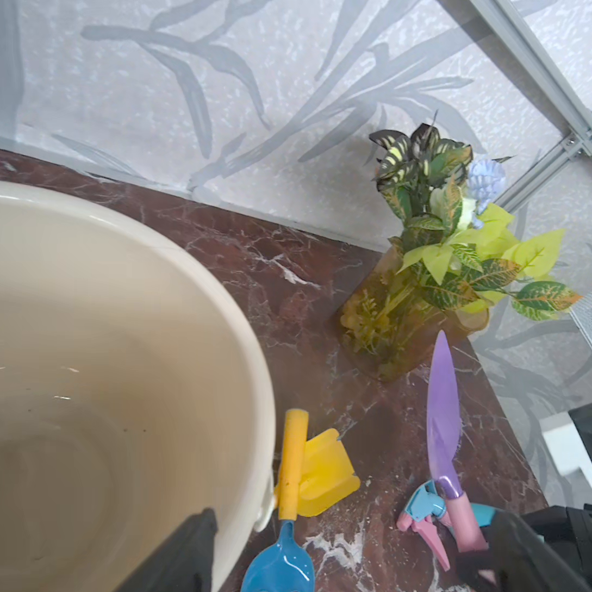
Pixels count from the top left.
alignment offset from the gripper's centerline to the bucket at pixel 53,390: Left 232 mm and down 84 mm
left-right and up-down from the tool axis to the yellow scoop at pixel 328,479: Left 23 mm and down 236 mm
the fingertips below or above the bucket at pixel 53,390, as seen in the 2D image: Below
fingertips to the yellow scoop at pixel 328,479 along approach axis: 225 mm
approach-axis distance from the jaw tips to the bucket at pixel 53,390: 171 mm
